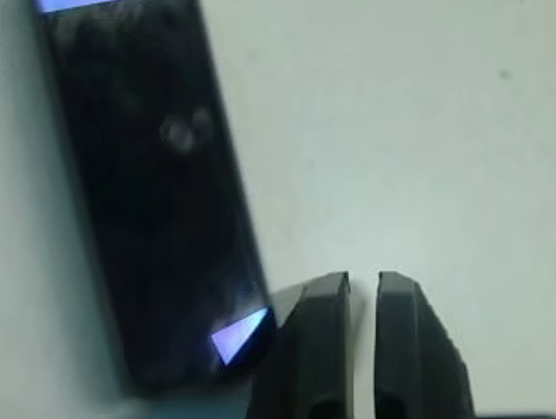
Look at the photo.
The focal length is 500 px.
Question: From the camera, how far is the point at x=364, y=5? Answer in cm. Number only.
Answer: 14.3

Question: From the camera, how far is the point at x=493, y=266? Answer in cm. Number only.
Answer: 13.8

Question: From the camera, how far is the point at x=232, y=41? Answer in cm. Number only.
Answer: 12.6

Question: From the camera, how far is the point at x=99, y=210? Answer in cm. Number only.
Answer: 9.5

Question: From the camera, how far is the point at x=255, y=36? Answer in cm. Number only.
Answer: 12.8

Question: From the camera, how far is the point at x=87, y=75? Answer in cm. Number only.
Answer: 10.0

